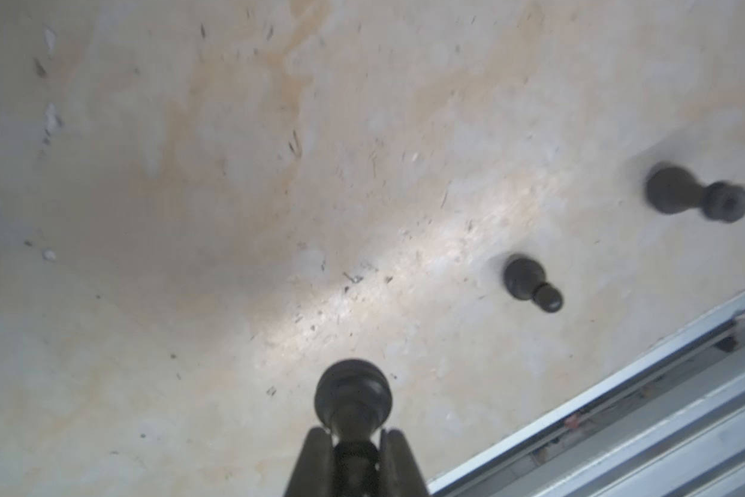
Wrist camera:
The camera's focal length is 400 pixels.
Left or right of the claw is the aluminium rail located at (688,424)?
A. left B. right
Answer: B.
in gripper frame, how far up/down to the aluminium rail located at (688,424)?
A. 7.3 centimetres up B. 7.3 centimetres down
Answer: B.
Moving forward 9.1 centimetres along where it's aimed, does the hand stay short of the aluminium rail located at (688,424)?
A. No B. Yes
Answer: A.
